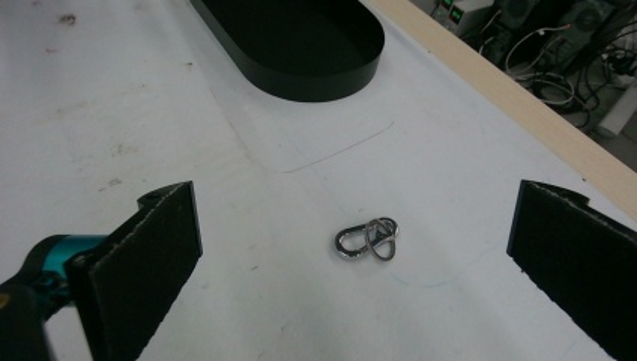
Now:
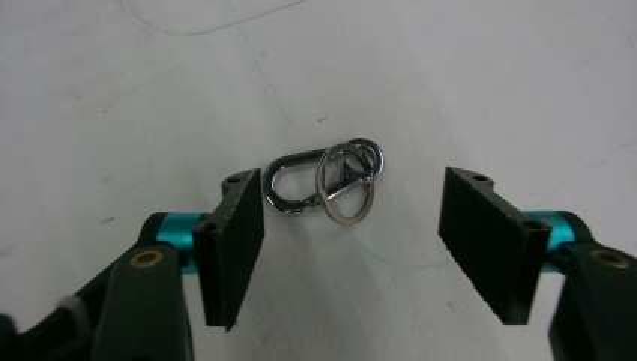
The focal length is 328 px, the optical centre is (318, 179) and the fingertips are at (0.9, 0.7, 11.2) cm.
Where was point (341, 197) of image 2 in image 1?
[379, 248]
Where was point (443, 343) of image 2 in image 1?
[451, 331]
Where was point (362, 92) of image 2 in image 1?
[381, 194]
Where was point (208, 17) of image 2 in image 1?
[295, 163]
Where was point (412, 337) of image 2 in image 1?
[431, 328]
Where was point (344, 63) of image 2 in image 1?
[369, 180]
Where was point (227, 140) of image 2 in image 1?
[312, 223]
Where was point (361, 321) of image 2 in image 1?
[399, 319]
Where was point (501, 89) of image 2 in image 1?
[459, 186]
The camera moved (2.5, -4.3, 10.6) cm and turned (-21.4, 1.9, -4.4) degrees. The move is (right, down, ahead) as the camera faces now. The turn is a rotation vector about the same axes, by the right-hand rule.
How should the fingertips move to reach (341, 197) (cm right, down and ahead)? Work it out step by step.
In image 1: (379, 248)
Lens distortion: small
Corrected for the turn = (379, 248) rotated by (21.4, -1.9, 4.4) degrees = (366, 128)
Shift in y = 128 − 197 = -69 px
Pixels from centre = 128 − 179 = -51 px
Depth = (focal length × move down − pixels from centre × move ahead) ÷ shift = (328 × (-4.3) − (-51) × 10.6) ÷ (-69) = (-1410.4 − (-540.6)) ÷ (-69) = -869.8 ÷ (-69) = 12.6 cm
Right of the camera = (x − centre x) × depth ÷ focal length = (341 − 318) × 12.6 ÷ 328 = 0.9 cm
Down from the camera = (y − centre y) × depth ÷ focal length = (197 − 179) × 12.6 ÷ 328 = 0.7 cm
From the fingertips = (right, down, depth) − fingertips = (0.9, 0.7, 12.6) − (0.9, 0.7, 11.2) = (0.0, 0.0, 1.4) cm
Between the fingers? maybe
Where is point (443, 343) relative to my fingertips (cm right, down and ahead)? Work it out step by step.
In image 1: (451, 331)
Lens distortion: small
Corrected for the turn = (451, 331) rotated by (21.4, -1.9, 4.4) degrees = (420, 206)
Shift in y = 206 − 343 = -137 px
Pixels from centre = 206 − 179 = 27 px
Depth = (focal length × move down − pixels from centre × move ahead) ÷ shift = (328 × (-4.3) − 27 × 10.6) ÷ (-137) = (-1410.4 − 286.2) ÷ (-137) = -1696.6 ÷ (-137) = 12.4 cm
Right of the camera = (x − centre x) × depth ÷ focal length = (443 − 318) × 12.4 ÷ 328 = 4.7 cm
Down from the camera = (y − centre y) × depth ÷ focal length = (343 − 179) × 12.4 ÷ 328 = 6.2 cm
From the fingertips = (right, down, depth) − fingertips = (4.7, 6.2, 12.4) − (0.9, 0.7, 11.2) = (3.8, 5.5, 1.2) cm
Between the fingers? no
